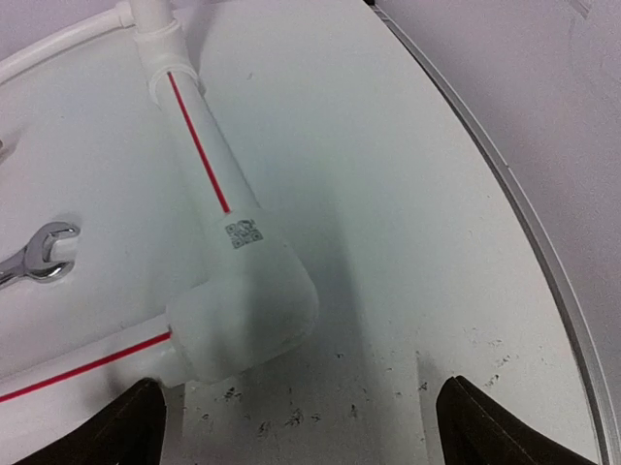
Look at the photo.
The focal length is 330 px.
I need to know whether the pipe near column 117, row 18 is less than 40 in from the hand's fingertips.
Yes
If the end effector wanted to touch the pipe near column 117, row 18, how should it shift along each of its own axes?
Left: 8.2 in, up: 7.1 in and forward: 12.1 in
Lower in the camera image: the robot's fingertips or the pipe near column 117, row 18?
The robot's fingertips
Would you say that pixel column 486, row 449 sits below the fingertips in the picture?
Yes
